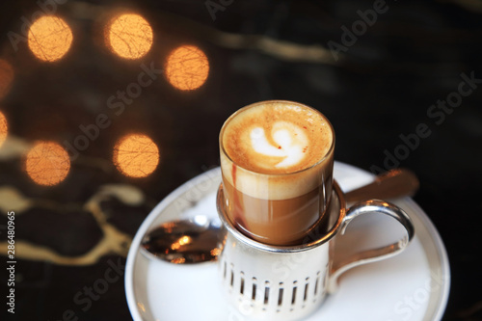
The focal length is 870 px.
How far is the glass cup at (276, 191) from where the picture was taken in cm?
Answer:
42.6 centimeters
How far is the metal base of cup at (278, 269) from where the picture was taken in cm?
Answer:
45.9 centimeters
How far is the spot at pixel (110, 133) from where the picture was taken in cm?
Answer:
59.8 centimeters
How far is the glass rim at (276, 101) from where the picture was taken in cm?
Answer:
46.4 centimeters
